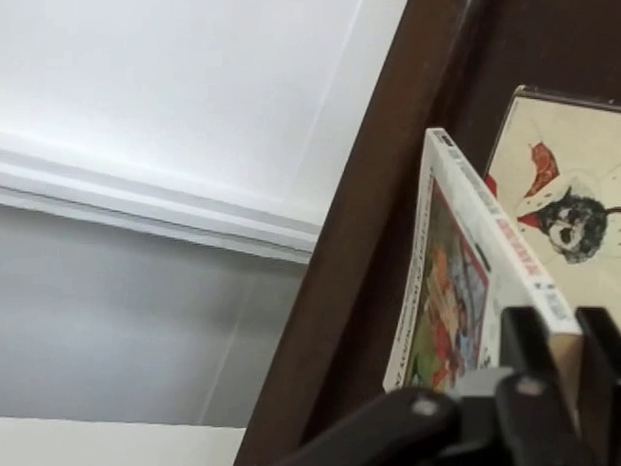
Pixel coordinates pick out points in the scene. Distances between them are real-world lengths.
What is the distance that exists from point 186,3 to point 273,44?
0.571 feet

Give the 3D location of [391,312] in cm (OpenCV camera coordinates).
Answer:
(4.5, 4.4, 39.9)

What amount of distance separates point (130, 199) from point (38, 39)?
282 mm

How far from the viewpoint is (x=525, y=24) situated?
1.150 ft

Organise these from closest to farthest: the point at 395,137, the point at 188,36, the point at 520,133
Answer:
the point at 520,133 → the point at 395,137 → the point at 188,36

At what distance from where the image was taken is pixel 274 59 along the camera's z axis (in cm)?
143.2

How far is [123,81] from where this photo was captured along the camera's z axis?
51.94 inches

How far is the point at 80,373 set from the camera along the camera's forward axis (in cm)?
156.3

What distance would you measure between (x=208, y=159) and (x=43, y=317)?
17.05 inches

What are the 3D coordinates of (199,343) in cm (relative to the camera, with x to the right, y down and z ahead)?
(-24.1, 24.7, 167.4)

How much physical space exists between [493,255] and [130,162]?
4.029 ft

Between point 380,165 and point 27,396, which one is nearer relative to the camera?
point 380,165

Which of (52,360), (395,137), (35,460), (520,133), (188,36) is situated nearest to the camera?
(520,133)

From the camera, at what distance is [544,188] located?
299mm

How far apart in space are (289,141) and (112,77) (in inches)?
14.24

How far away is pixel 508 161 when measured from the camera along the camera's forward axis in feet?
1.048

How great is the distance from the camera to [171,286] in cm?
156.1

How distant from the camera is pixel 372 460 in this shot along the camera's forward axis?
4.08 inches

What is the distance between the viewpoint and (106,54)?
1.297m

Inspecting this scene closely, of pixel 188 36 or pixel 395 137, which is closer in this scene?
pixel 395 137

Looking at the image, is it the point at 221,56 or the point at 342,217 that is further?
the point at 221,56

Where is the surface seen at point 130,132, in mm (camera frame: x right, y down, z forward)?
(-306, -173, 1346)
